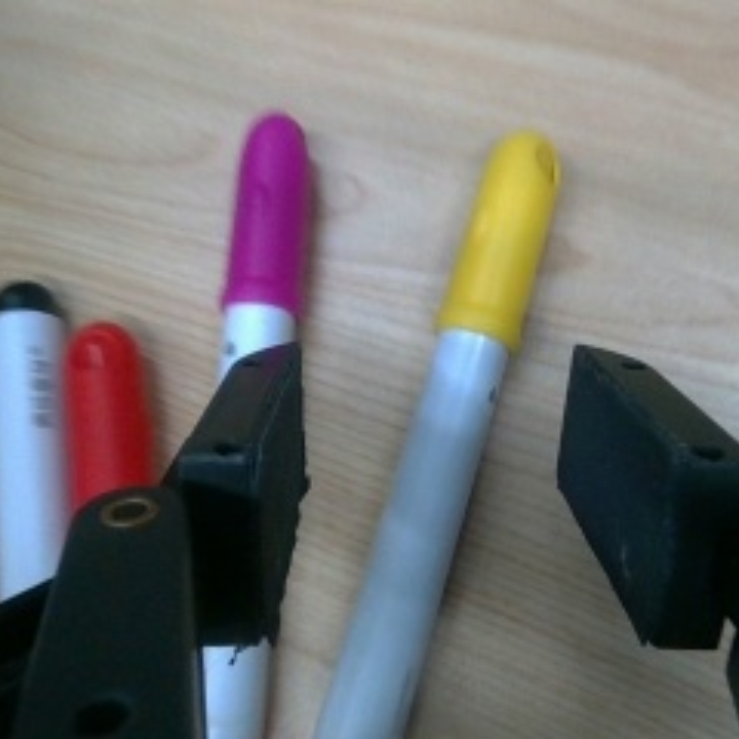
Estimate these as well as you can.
Please work out how wide the yellow-capped marker at 494,275 is. Roughly is fine.
Probably around 16 millimetres.
From this photo, how wide is the magenta cap at 266,254? Roughly is fine.
Roughly 16 millimetres.
what is distance of the magenta cap at 266,254 to the camera
Roughly is fine.
I'd estimate 138 millimetres.
